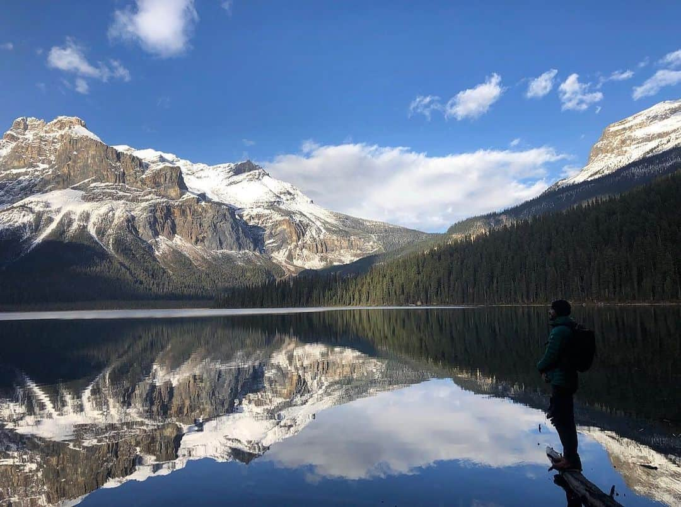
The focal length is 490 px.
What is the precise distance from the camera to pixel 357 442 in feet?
50.1

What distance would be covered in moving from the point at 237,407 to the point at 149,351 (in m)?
26.3

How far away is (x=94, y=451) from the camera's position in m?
14.8

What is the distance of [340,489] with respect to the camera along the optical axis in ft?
37.5

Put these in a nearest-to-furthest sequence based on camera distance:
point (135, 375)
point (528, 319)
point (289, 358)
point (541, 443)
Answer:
1. point (541, 443)
2. point (135, 375)
3. point (289, 358)
4. point (528, 319)

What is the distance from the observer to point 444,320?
70.6 metres

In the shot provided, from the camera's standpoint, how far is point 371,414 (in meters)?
18.9

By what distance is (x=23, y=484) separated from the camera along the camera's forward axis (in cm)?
1234

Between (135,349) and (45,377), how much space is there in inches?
580

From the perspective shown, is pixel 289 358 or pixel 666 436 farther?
pixel 289 358

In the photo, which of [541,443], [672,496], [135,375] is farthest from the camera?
[135,375]

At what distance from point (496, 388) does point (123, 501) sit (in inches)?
630

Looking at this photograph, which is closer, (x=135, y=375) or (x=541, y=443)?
(x=541, y=443)

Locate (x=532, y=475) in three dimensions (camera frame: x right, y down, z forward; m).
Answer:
(4.56, 5.27, 11.62)

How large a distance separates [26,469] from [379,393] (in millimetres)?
13964

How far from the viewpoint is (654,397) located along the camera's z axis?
17.7m

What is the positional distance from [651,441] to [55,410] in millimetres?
21917

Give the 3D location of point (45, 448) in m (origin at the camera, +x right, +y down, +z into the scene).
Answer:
(-9.28, 6.15, 15.40)

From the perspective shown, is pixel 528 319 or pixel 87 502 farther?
pixel 528 319

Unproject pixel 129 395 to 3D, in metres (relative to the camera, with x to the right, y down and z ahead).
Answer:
(-10.23, 6.88, 23.73)

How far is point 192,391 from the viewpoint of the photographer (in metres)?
24.0

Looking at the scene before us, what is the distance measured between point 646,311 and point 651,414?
65.5 metres

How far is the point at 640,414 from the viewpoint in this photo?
15828 millimetres
